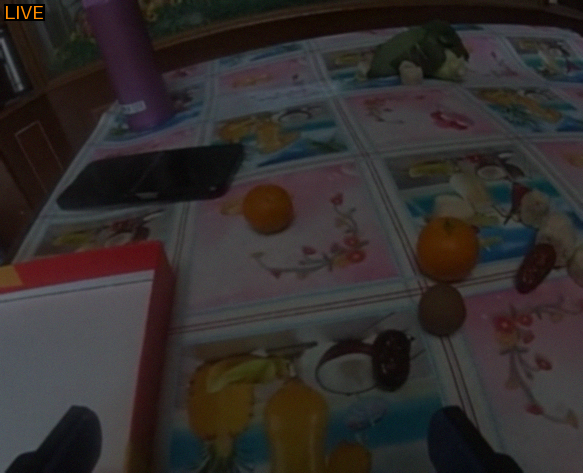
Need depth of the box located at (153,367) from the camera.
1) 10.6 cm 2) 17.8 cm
2) 17.8 cm
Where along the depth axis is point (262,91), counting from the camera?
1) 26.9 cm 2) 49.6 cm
2) 49.6 cm
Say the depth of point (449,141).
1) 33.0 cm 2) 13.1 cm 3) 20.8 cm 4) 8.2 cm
1) 33.0 cm
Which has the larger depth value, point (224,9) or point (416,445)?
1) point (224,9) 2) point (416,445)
1) point (224,9)
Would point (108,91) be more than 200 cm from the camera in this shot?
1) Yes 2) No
2) No
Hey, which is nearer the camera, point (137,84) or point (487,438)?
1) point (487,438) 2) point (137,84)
1) point (487,438)
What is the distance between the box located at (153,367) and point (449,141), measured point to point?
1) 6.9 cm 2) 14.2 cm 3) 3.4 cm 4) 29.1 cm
4) 29.1 cm
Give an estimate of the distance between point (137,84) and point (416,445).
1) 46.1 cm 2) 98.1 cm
1) 46.1 cm
